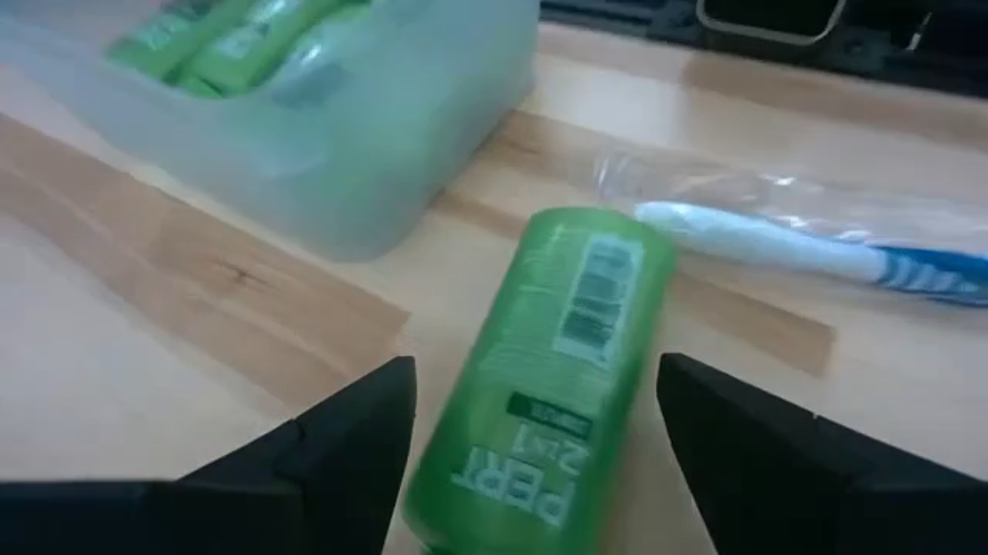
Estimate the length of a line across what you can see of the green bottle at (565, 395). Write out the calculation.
Actual size ≈ 3.4 cm
Endpoints: (465, 368), (629, 412)
Size in pixels = sqrt((629 - 465)^2 + (412 - 368)^2) = 170 px
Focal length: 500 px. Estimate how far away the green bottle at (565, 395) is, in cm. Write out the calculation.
Distance from the camera = focal length * actual size / size in pixels = 500 * 3.4 / 170 = 10.0 cm
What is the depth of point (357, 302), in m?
0.146
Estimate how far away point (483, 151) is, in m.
0.173
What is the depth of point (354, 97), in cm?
11.6
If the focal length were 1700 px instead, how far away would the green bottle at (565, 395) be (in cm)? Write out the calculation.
Distance from the camera = focal length * actual size / size in pixels = 1700 * 3.4 / 170 = 34.0 cm
